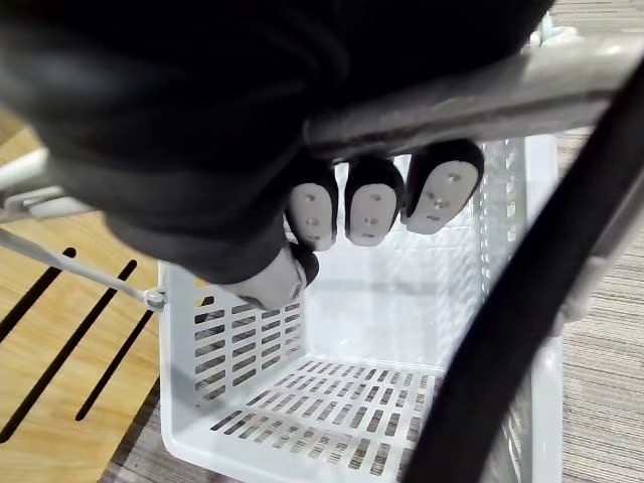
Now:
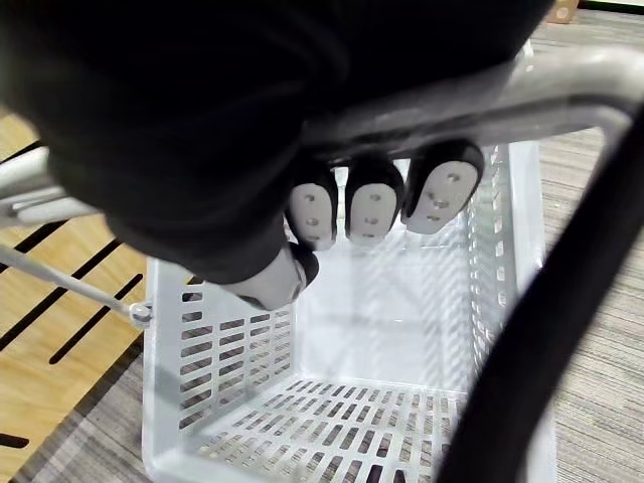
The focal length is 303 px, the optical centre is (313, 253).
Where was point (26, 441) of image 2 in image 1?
out of view
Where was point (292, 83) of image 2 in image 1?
on the gripper
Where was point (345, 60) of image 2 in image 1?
on the gripper
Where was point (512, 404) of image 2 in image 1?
on the gripper
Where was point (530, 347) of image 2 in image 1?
on the gripper
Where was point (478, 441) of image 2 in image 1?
on the gripper
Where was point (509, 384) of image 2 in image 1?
on the gripper
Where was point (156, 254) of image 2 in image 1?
on the gripper
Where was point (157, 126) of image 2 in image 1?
on the gripper
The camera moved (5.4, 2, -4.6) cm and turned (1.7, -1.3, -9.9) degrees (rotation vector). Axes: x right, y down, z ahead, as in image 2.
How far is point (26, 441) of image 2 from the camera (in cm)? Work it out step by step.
In image 1: out of view, so can't triangulate
Depth by eye: about 54.9 cm
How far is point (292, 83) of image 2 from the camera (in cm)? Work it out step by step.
In image 1: it moves with the camera, so can't triangulate
Depth by eye: about 5.5 cm
